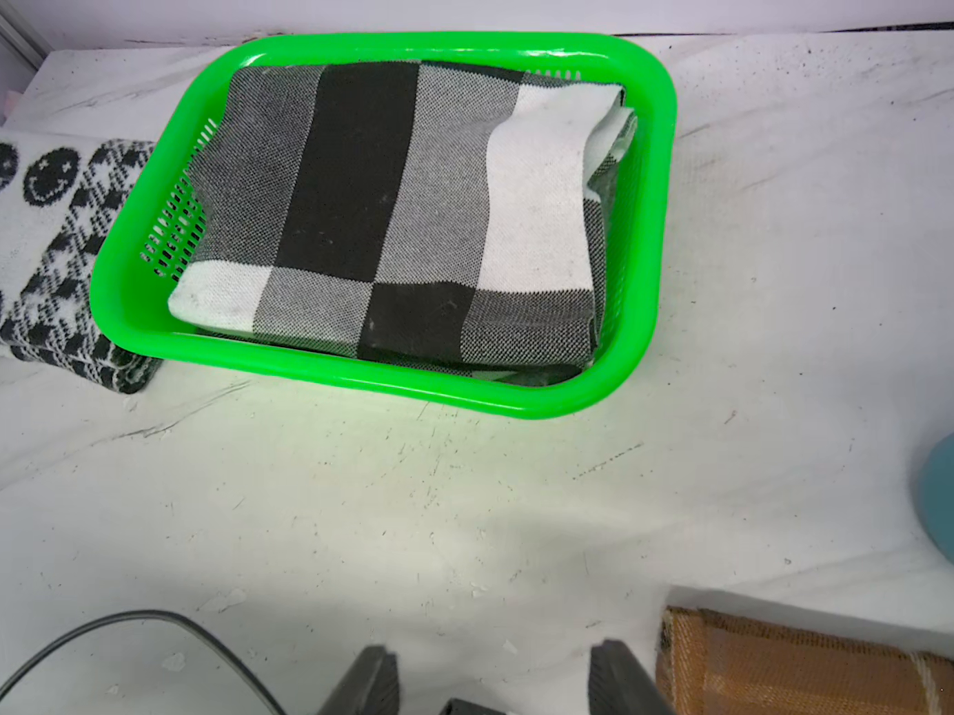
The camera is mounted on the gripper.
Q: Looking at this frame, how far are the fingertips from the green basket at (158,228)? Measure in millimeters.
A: 398 mm
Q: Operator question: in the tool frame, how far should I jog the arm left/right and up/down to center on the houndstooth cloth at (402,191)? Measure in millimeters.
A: Left by 65 mm and up by 69 mm
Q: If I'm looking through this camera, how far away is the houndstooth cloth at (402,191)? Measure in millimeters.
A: 335 mm
